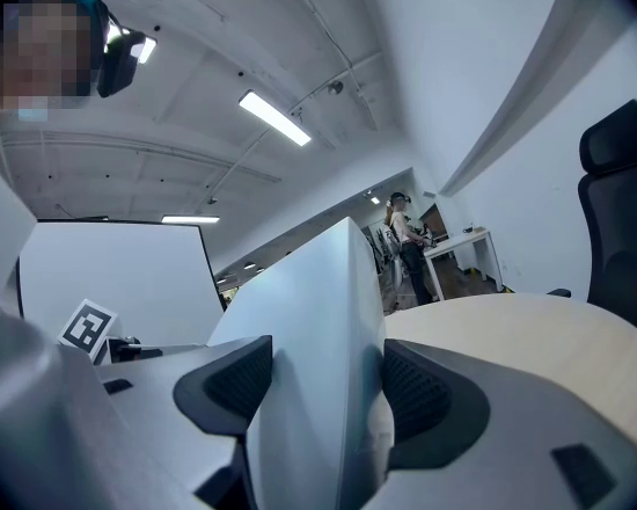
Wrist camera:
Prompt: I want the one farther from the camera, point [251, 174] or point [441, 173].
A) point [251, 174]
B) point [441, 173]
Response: A) point [251, 174]

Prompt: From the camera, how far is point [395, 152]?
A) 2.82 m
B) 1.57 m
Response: A) 2.82 m

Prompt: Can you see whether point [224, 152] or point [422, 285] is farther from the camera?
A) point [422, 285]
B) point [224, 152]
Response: B) point [224, 152]

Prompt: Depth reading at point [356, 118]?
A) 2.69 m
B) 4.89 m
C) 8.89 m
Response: A) 2.69 m

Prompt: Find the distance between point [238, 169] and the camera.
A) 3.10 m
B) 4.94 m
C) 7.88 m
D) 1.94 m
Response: A) 3.10 m

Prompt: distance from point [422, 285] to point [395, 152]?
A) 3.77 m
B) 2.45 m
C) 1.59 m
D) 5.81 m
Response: B) 2.45 m

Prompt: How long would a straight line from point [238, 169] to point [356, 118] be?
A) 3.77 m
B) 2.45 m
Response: B) 2.45 m

